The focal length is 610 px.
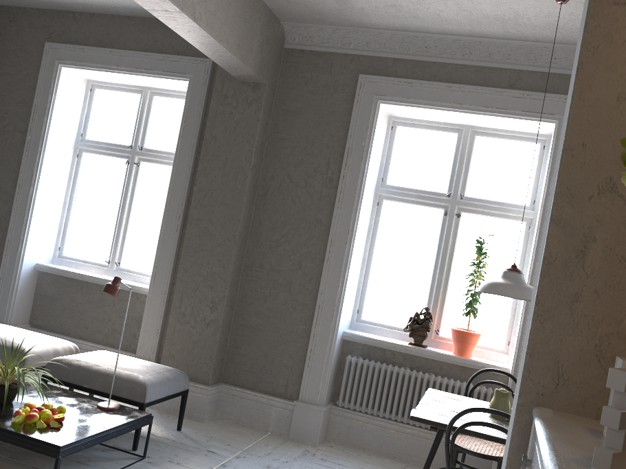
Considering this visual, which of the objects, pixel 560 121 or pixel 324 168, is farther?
pixel 324 168

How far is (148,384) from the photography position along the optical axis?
4107 millimetres

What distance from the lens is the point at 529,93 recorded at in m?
4.48

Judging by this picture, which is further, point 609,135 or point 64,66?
point 64,66

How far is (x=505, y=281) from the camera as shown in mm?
3461

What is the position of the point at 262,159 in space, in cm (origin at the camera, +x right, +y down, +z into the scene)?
(-42, -63, 513)

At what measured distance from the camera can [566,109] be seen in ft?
4.40

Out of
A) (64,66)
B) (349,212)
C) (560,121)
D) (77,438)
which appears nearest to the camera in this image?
(77,438)

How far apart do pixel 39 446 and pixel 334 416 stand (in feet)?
7.88

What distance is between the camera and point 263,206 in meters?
5.10

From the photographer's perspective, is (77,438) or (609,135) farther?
(77,438)

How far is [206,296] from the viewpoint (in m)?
4.97

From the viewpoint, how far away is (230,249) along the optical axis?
4.94 metres

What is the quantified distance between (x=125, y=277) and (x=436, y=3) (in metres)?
3.73

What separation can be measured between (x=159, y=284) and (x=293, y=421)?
165cm

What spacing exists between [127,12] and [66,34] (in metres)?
0.70

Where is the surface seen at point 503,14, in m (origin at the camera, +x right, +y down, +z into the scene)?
(1.28, -1.48, 4.04)

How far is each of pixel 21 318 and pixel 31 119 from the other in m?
1.88

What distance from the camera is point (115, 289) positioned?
3.82 metres

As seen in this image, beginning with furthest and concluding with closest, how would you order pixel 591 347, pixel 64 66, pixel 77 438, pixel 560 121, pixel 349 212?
1. pixel 64 66
2. pixel 349 212
3. pixel 560 121
4. pixel 77 438
5. pixel 591 347

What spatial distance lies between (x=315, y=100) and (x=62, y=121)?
2582 millimetres

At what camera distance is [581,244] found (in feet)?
3.96

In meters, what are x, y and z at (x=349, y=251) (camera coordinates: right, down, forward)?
(0.29, 0.14, 4.82)
